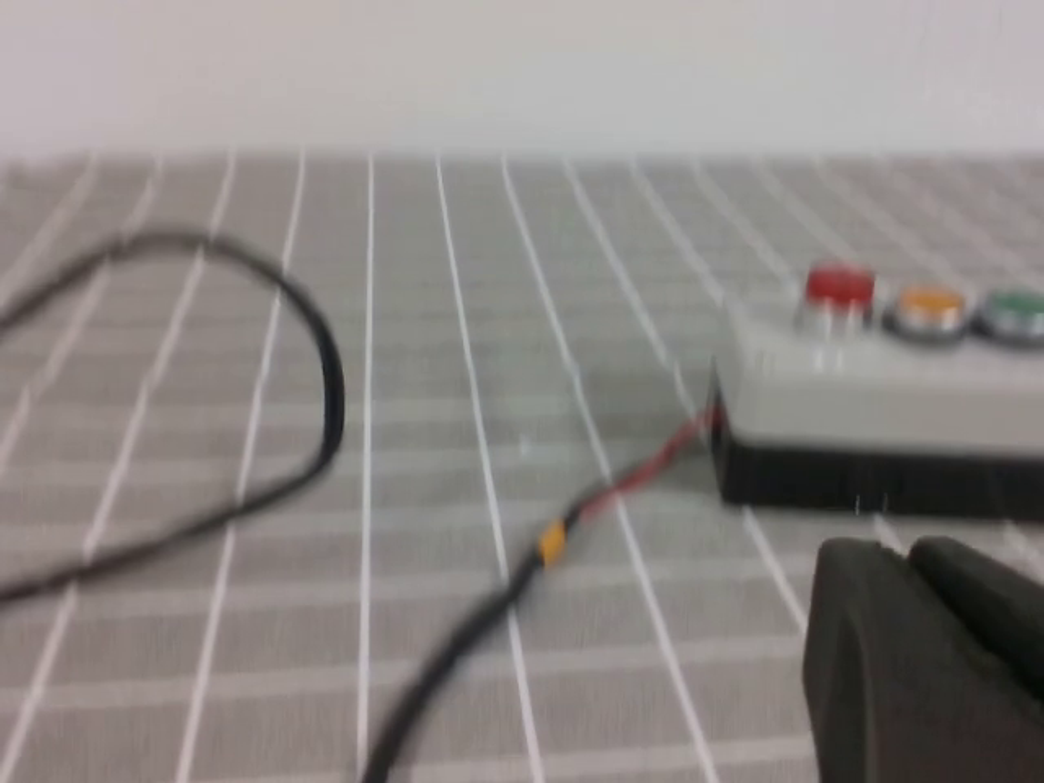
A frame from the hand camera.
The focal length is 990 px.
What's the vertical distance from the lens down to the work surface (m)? approximately 0.236 m
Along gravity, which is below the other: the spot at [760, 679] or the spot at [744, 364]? the spot at [760, 679]
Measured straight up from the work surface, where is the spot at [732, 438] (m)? approximately 0.032 m
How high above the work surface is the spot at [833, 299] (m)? approximately 0.080 m
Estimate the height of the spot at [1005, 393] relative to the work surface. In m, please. approximately 0.059 m
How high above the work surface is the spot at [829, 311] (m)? approximately 0.075 m
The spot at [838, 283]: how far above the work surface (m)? approximately 0.084 m
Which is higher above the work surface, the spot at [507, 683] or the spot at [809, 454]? the spot at [809, 454]
